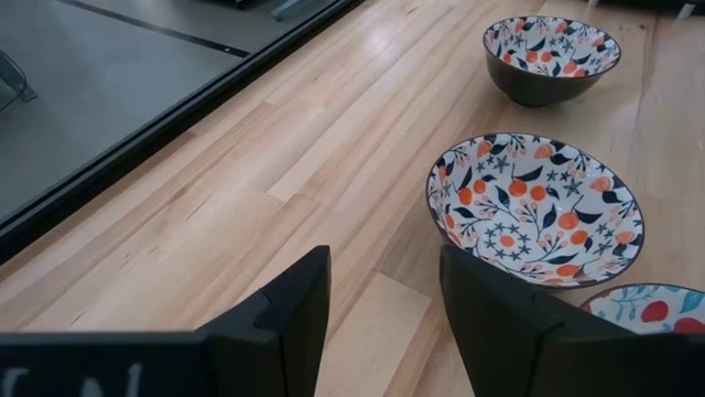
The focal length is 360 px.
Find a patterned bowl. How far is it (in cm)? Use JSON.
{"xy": [552, 54], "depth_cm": 37.6}
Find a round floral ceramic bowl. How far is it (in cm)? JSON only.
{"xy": [532, 205], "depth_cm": 25.8}
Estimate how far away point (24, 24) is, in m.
2.733
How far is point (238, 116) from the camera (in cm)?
37.7
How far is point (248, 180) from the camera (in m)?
0.315
